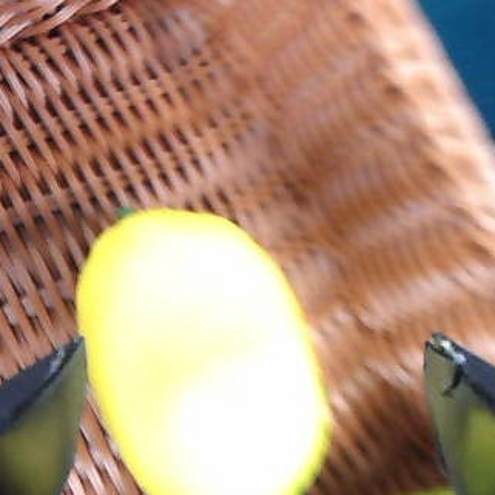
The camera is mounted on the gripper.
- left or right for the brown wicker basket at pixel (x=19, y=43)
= left
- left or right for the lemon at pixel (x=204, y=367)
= left
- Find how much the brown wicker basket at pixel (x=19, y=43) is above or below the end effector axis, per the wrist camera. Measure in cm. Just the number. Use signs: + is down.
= -4.7
